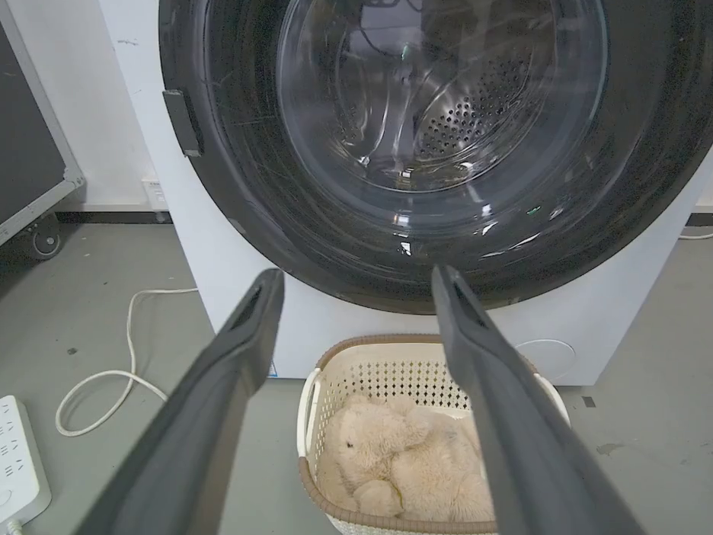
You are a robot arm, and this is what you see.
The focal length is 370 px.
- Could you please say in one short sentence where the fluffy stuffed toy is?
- The fluffy stuffed toy is in the cream-coloured basket.
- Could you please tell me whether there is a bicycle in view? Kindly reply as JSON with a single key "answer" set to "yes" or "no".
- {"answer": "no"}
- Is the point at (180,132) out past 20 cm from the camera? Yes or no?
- yes
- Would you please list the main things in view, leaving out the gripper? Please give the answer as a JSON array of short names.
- ["front-loading washing machine", "cream basket with brown rim", "fluffy stuffed toy", "white power strip", "white cable", "caster wheel", "grey floor", "white wall"]
